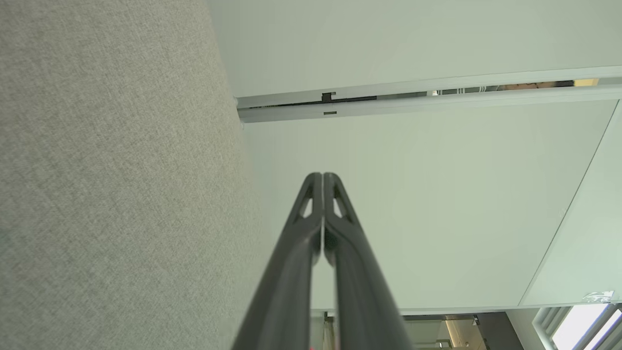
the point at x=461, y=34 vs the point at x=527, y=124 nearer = The point at x=461, y=34.
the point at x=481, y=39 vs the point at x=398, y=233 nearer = The point at x=481, y=39.
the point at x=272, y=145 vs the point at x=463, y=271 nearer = The point at x=272, y=145.
